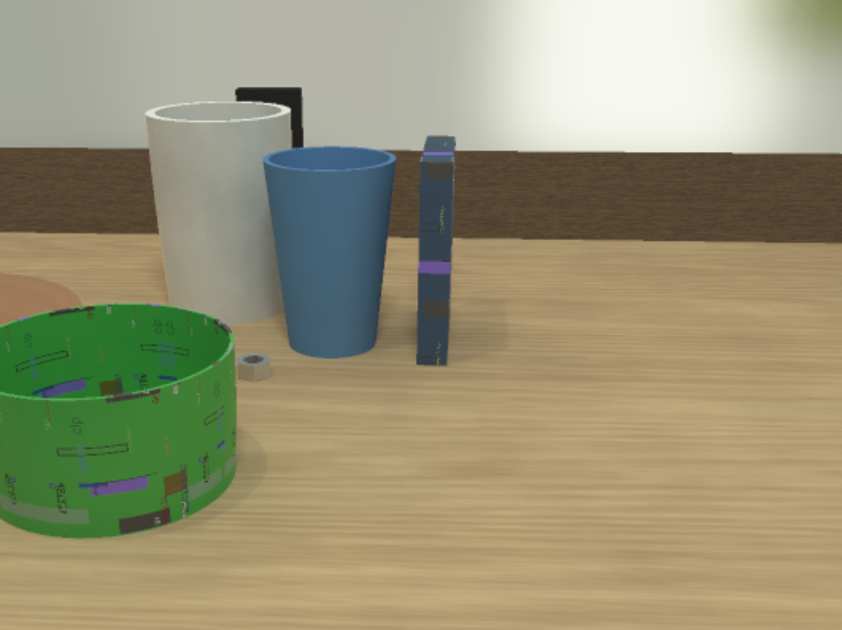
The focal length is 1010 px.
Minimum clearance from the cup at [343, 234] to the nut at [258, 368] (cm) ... 3
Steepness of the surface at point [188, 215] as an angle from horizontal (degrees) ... 88
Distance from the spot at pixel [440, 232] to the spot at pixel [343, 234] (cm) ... 5
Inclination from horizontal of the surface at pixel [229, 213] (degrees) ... 88
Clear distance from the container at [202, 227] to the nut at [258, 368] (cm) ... 7
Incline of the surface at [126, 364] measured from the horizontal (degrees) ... 88
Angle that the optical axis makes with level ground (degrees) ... 19
